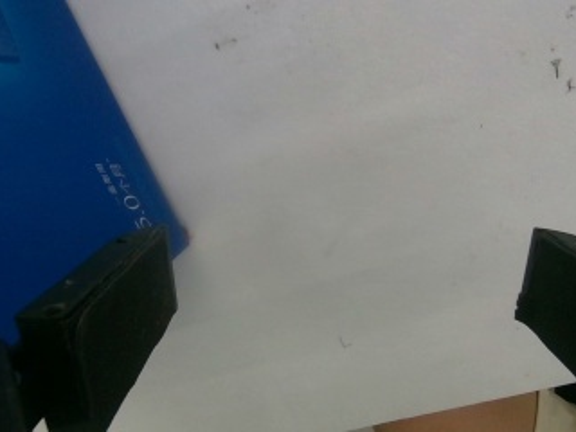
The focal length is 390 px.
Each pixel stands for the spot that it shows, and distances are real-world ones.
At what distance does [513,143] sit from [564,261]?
0.373 feet

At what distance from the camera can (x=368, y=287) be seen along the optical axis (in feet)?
0.668

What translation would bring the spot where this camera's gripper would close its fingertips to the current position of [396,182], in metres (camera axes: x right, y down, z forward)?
(0.037, -0.023, 0.071)

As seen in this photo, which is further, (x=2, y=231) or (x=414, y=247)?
(x=414, y=247)

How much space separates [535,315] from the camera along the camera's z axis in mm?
86

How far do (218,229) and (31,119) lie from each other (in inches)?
3.72

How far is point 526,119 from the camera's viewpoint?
0.548 ft

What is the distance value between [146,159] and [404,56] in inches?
5.14

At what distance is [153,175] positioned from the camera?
0.199 metres

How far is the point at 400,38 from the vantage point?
0.540 ft

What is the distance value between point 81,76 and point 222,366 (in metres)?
0.169

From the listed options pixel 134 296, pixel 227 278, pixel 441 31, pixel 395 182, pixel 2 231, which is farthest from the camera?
pixel 227 278

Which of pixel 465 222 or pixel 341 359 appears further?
pixel 341 359

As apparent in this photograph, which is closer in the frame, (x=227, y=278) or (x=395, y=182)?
(x=395, y=182)

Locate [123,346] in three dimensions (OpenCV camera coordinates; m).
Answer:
(-0.031, 0.025, 0.076)

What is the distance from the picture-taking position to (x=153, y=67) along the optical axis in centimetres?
18.4

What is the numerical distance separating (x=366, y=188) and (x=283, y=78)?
0.209 feet

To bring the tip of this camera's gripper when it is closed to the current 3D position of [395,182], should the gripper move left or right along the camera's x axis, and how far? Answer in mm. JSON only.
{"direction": "right", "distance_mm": 36}

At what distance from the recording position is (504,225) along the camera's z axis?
183 mm

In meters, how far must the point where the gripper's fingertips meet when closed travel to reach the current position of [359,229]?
0.084

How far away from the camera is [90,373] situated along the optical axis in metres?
0.065

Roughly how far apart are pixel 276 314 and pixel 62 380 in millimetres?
160

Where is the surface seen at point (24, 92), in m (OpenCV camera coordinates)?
(-0.090, -0.042, 0.138)

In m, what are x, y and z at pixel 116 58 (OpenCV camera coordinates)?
(-0.080, -0.073, 0.185)

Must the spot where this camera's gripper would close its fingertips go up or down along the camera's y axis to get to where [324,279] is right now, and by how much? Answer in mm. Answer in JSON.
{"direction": "down", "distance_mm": 26}

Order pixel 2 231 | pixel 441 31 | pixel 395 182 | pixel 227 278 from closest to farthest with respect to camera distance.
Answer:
pixel 2 231 → pixel 441 31 → pixel 395 182 → pixel 227 278

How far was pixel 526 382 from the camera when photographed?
0.209m
